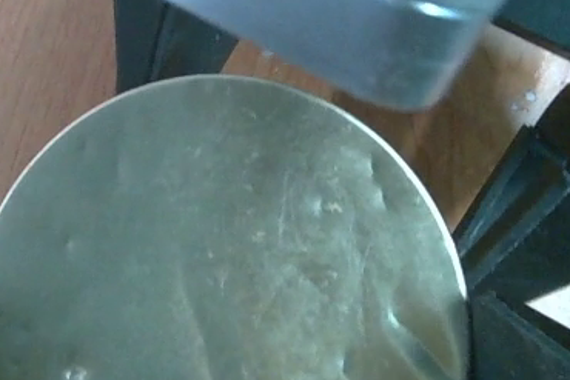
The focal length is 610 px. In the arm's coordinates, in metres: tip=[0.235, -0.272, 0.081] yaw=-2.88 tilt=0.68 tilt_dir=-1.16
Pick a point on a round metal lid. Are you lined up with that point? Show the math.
Round metal lid: at (219, 294)
Where the gripper would land if it went straight down: (202, 333)
Error right in the picture ~ 0.003 m
Error up in the picture ~ 0.007 m
Picture right, in the arm's axes = (cos(yaw), sin(yaw)) = (cos(-2.88), sin(-2.88)) = (-0.966, -0.259)
Picture up, in the arm's axes = (-sin(yaw), cos(yaw)) = (0.259, -0.966)
Move = error right * picture right + error up * picture up = 0.003 * (-0.966, -0.259) + 0.007 * (0.259, -0.966) = (-0.001, -0.008) m
Target = tip + move = (0.235, -0.272) + (-0.001, -0.008) = (0.234, -0.280) m
Distance to move = sqrt((-0.001)**2 + (-0.008)**2) = 0.008 m
Lined up (within 0.02 m)? 0.008 < 0.02, so yes
